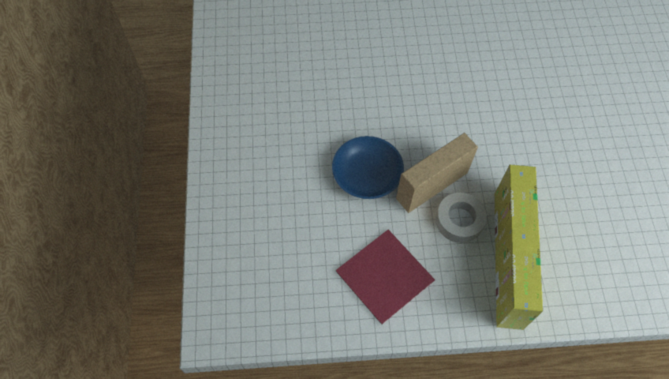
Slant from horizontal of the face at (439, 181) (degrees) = 90
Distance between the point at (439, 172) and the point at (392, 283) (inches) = 5.3
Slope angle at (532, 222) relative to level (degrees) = 0
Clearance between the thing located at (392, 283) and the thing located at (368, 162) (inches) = 1.5
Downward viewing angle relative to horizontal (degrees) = 63
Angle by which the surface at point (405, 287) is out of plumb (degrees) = 90
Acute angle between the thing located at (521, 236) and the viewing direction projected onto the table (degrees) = 5
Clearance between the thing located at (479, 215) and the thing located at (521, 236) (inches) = 0.5
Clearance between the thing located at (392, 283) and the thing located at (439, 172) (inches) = 1.3
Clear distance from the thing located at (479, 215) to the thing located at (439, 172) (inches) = 0.6
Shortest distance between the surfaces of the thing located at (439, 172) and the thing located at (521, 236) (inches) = 1.6
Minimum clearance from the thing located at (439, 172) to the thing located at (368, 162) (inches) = 0.2
